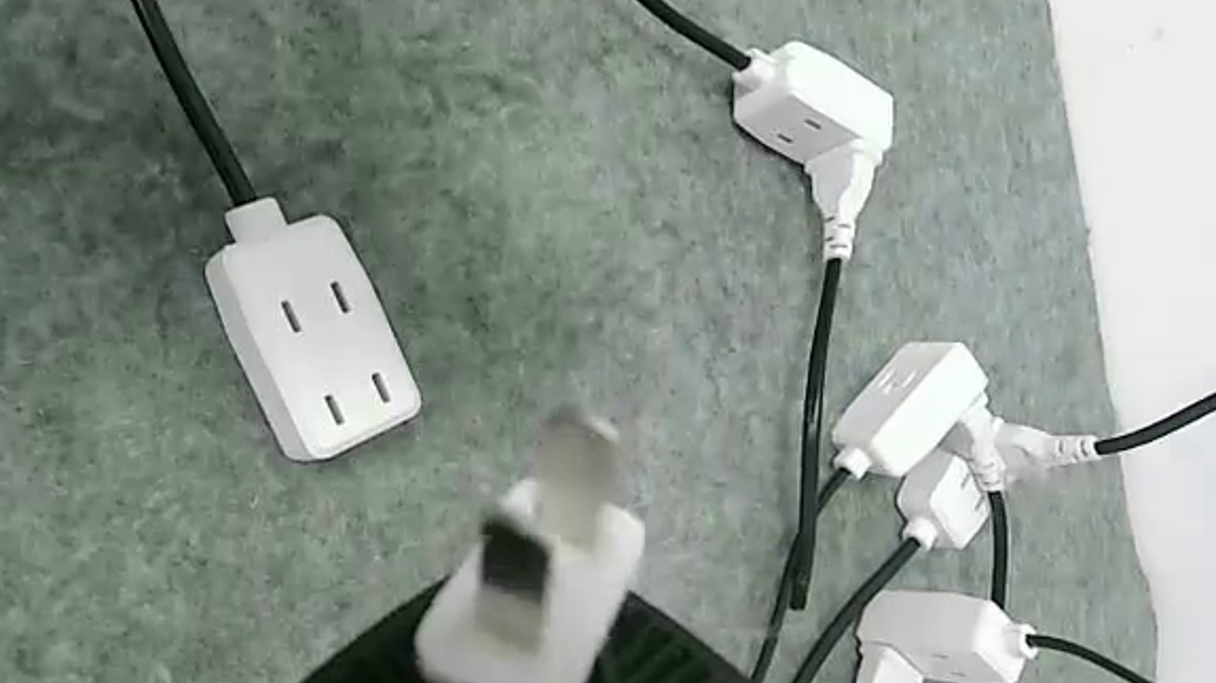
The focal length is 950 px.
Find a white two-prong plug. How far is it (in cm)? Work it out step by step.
Position in the image: (540, 574)
Opposite edges: (460, 569), (603, 642)
Span in pixels = sqrt((603 - 460)**2 + (642 - 569)**2) = 161 px
True span ~ 2.0 cm
Distance from the camera = focal length * true span / span in pixels = 950 * 2.0 / 161 = 11.8 cm
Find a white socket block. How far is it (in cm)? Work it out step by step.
Position in the image: (316, 337)
Opposite edges: (249, 204), (361, 441)
Span in pixels = sqrt((361 - 249)**2 + (441 - 204)**2) = 262 px
True span ~ 5.8 cm
Distance from the camera = focal length * true span / span in pixels = 950 * 5.8 / 262 = 21.0 cm
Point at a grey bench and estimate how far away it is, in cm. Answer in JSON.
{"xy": [87, 561], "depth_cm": 20.0}
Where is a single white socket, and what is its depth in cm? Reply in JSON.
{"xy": [815, 104], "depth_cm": 29.3}
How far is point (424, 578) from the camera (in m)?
0.243
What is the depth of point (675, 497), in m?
0.292
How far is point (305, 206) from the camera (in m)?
0.228
